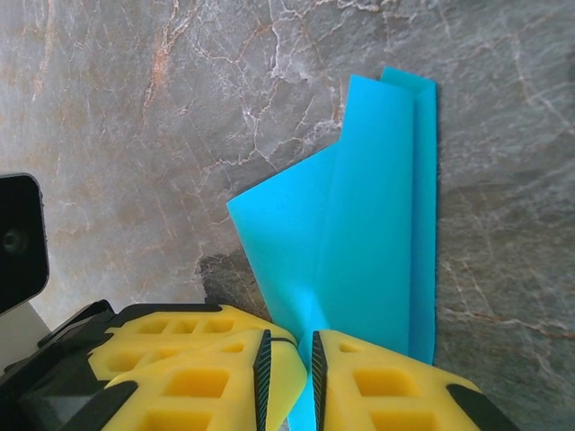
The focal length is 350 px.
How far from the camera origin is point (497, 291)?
0.07 metres

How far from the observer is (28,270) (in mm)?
117

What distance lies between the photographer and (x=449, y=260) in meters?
0.08

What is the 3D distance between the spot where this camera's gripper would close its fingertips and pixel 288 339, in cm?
2.1

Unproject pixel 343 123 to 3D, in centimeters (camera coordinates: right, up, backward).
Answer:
(1.2, 2.1, -8.2)

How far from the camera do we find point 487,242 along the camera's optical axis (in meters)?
0.07

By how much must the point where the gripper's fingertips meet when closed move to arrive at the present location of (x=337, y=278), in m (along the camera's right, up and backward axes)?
(0.012, 0.017, -0.001)

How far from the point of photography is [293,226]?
0.10 metres

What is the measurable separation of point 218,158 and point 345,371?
0.08 metres

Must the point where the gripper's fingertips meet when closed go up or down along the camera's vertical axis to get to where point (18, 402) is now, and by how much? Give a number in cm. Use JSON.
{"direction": "down", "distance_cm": 1.8}

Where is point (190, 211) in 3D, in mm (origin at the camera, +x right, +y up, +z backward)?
(-42, 0, -146)

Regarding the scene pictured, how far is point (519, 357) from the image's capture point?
73 millimetres

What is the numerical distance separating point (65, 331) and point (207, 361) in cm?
8.9

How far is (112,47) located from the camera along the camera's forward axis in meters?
0.15

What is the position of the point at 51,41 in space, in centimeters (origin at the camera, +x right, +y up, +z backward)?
(-13.9, 9.9, -20.1)

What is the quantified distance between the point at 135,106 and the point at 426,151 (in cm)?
13.2

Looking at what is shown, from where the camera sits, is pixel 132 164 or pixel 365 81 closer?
pixel 365 81

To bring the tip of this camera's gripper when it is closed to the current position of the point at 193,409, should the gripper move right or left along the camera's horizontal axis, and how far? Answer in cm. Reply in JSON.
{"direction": "left", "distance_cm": 1.7}

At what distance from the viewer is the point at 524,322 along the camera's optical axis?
71mm

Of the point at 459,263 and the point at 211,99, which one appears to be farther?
the point at 211,99

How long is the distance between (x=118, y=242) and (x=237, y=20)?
0.16 metres

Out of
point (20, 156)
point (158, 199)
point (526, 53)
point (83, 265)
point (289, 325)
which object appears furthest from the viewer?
point (20, 156)

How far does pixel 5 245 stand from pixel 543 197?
14.2 centimetres

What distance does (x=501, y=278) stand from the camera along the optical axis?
71mm

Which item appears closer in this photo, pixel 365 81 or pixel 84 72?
pixel 365 81

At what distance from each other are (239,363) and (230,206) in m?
0.06

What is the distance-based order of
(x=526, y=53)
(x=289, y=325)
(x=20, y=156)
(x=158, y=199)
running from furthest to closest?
(x=20, y=156), (x=158, y=199), (x=289, y=325), (x=526, y=53)
